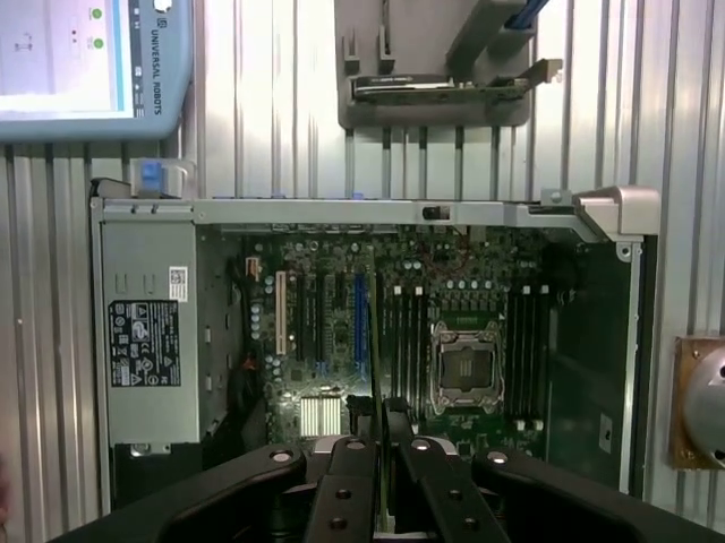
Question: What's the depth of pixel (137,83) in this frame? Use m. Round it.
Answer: 0.43 metres

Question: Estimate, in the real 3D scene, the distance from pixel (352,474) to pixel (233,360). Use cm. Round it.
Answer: 36 centimetres

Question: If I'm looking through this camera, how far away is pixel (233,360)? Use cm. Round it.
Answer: 43 centimetres

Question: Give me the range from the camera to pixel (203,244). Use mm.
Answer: 336 millimetres

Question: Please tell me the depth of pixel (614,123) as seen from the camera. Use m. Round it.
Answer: 0.49 metres

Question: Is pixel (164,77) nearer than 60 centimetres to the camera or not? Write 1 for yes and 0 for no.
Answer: 1

